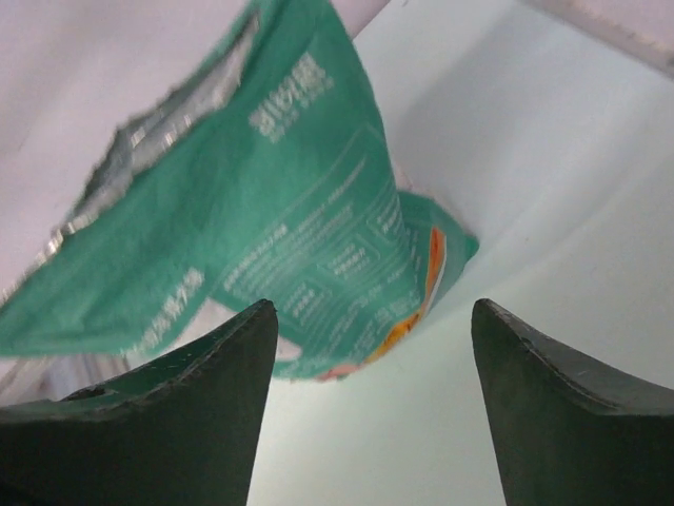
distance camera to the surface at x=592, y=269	401 mm
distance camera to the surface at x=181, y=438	80 mm
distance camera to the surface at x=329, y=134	219 mm
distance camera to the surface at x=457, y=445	415 mm
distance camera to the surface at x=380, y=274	279 mm
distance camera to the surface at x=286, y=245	247 mm
